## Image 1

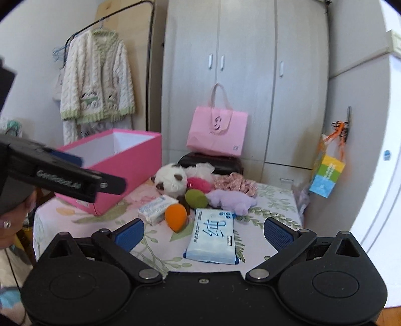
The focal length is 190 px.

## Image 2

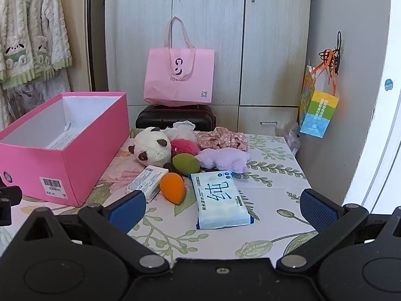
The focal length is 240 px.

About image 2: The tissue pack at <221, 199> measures 0.068 m across.
